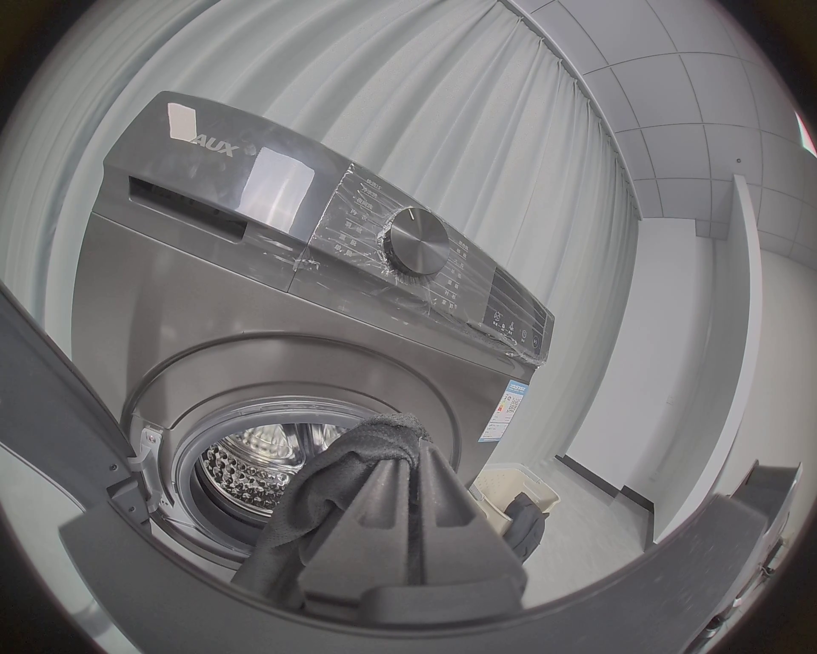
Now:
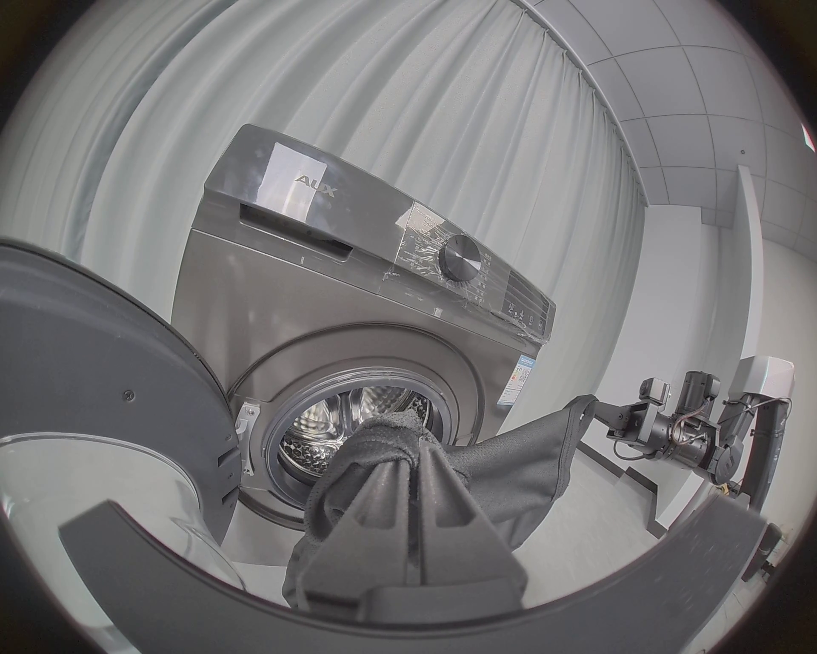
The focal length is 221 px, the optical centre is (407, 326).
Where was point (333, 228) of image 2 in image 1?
[222, 196]
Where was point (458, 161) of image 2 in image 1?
[444, 159]
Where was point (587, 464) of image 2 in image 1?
[580, 485]
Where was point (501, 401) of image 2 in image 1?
[483, 438]
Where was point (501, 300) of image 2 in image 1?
[482, 307]
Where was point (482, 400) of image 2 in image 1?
[458, 439]
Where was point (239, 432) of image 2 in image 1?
[136, 461]
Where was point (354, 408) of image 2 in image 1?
[314, 431]
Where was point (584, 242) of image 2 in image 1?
[579, 252]
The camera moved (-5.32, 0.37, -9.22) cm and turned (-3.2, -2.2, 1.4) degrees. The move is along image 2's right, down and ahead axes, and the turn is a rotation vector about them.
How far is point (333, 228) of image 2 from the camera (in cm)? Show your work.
Same point in image 1: (222, 196)
Lens distortion: too large to triangulate
Estimated depth ~ 20.5 cm
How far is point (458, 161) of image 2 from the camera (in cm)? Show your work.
Same point in image 1: (444, 159)
Lens distortion: too large to triangulate
Estimated depth ~ 69.8 cm
